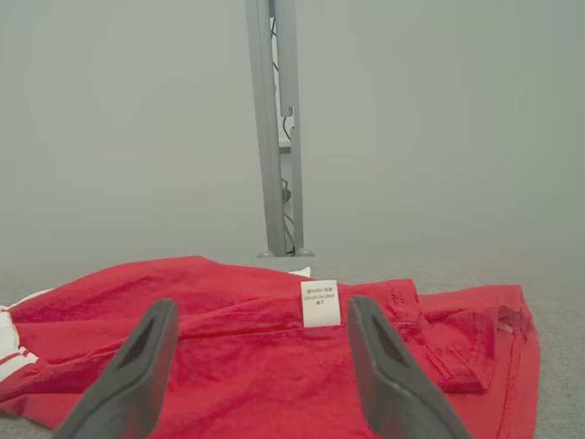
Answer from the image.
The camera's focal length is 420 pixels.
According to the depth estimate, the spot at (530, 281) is 15.9 in from the camera.
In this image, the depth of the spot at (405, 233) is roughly 31.1 in.
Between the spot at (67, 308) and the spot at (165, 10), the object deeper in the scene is the spot at (165, 10).
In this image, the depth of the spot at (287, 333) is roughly 10.8 in.
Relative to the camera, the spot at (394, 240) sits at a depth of 31.5 in.
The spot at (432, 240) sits 31.1 in from the camera.
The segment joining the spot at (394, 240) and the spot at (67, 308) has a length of 23.9 in.
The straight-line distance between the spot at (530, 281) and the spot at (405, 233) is 15.3 in.
